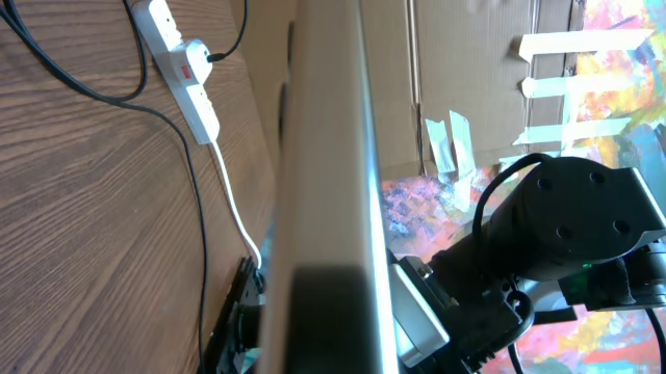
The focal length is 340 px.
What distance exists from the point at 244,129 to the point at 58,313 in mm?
573

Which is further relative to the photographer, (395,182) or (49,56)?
(395,182)

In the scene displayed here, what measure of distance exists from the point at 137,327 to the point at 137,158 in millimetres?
181

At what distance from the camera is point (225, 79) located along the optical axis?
705 mm

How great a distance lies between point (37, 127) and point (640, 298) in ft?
1.474

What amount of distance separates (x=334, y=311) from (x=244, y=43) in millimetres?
933

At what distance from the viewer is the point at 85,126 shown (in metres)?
0.311

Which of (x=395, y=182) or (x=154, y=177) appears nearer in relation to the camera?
(x=154, y=177)

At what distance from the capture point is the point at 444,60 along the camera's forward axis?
893mm

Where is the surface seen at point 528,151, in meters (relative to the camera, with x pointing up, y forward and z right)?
(0.111, 1.017, 0.587)

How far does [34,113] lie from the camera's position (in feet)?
0.860

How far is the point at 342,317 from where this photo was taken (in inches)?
1.84

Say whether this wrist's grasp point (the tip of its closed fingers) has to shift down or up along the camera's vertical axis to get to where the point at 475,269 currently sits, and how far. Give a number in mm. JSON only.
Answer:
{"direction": "down", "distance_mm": 23}

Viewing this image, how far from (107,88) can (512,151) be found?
102.1 centimetres

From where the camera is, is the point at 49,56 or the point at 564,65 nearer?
the point at 49,56

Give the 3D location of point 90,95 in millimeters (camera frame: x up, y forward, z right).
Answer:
(88, 319, -233)

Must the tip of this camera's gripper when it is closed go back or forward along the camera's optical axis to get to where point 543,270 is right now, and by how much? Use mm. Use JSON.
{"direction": "forward", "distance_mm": 96}

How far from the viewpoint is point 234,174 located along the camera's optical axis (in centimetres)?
67.5

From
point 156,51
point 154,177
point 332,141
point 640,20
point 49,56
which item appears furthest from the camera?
point 640,20

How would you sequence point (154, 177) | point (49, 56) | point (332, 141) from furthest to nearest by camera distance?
point (154, 177), point (49, 56), point (332, 141)

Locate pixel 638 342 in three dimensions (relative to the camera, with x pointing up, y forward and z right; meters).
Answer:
(-0.604, 1.307, 1.187)

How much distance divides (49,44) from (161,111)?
161 millimetres

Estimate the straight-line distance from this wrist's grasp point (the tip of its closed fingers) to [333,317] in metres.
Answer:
0.051

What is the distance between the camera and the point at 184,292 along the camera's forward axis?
0.434 m

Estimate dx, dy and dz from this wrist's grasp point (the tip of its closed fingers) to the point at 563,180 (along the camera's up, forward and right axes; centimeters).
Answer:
(3.8, 8.4, 12.4)

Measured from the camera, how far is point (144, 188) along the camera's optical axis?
0.383 meters

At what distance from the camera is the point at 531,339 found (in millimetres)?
1289
